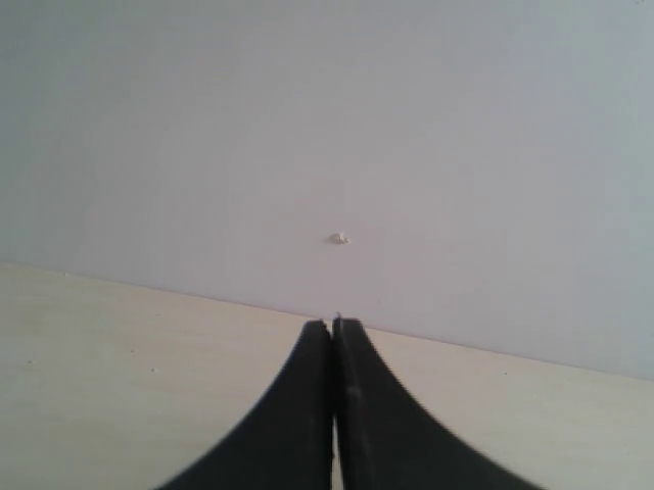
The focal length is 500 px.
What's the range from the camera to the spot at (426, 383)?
23.9 inches
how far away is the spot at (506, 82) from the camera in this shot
23.1 inches
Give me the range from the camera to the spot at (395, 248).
25.9 inches
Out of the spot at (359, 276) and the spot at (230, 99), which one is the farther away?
the spot at (359, 276)
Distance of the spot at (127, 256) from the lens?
25.4 inches
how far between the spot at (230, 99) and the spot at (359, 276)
11.0 inches
